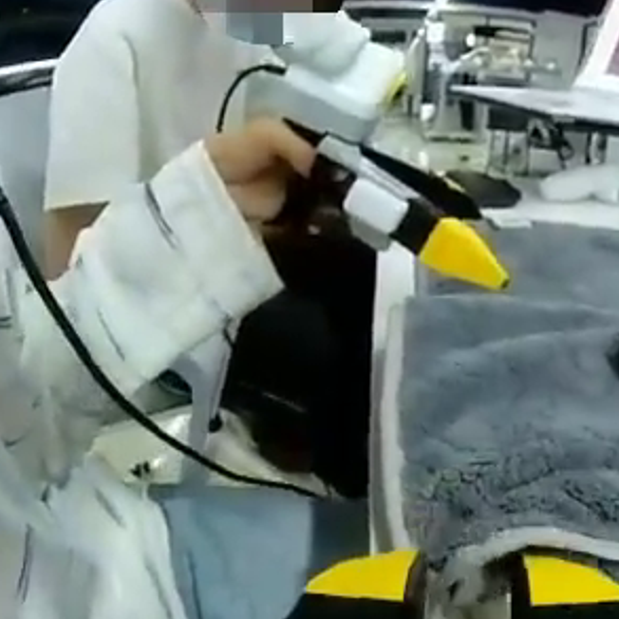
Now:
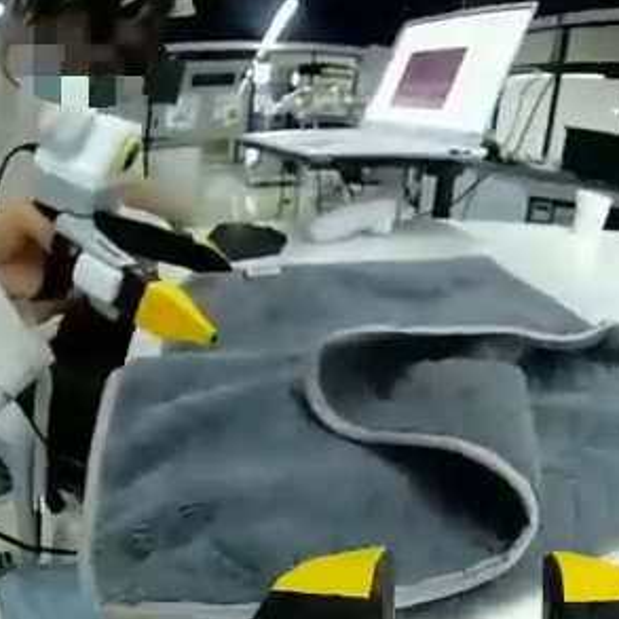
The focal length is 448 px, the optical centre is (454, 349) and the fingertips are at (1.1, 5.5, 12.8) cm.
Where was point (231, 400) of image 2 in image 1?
[546, 348]
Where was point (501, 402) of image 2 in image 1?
out of view
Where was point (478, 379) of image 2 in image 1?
out of view
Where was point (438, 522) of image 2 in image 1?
out of view
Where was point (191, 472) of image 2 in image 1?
[516, 419]
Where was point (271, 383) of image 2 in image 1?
[577, 338]
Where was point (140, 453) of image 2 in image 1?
[450, 392]
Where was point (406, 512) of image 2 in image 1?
out of view
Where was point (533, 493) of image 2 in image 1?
out of view
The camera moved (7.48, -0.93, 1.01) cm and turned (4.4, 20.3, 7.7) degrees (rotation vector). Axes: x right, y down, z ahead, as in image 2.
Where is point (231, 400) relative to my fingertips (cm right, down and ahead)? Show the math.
Same point in image 1: (546, 348)
Lens distortion: too large to triangulate
Depth by eye ≈ 18.6 cm
Right of the camera ≈ -10.2 cm
Down from the camera ≈ 2.3 cm
Offset = (right, down, depth) − fingertips = (-10.2, 2.3, 18.6) − (1.1, 5.5, 12.8) = (-11.3, -3.2, 5.8) cm
Is that point where the fingertips would close? no
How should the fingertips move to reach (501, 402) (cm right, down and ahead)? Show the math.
Same point in image 1: out of view, so can't triangulate
Depth by eye ≈ 18.7 cm
Right of the camera = (x − centre x) × depth / focal length = (501 − 454) × 18.7 / 448 = 2.0 cm
Down from the camera = (y − centre y) × depth / focal length = (402 − 349) × 18.7 / 448 = 2.2 cm
Offset = (right, down, depth) − fingertips = (2.0, 2.2, 18.7) − (1.1, 5.5, 12.8) = (0.9, -3.3, 5.9) cm
Is that point where the fingertips would close? no
